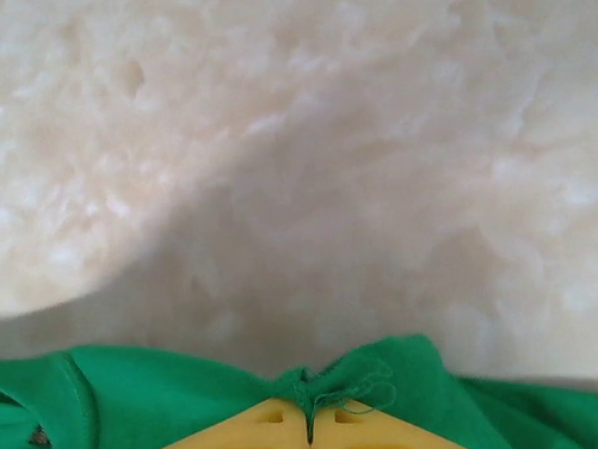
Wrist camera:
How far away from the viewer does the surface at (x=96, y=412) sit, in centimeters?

Depth: 18.5 centimeters.

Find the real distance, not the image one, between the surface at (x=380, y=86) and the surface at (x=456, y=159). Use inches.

Around 1.8 inches.

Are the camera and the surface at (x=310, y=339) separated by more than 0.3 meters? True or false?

false

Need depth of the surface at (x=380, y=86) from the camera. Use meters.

It's about 0.205 meters away.

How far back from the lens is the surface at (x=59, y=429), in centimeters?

About 18.8 centimeters from the camera.

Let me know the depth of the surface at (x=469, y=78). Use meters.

0.196 meters.

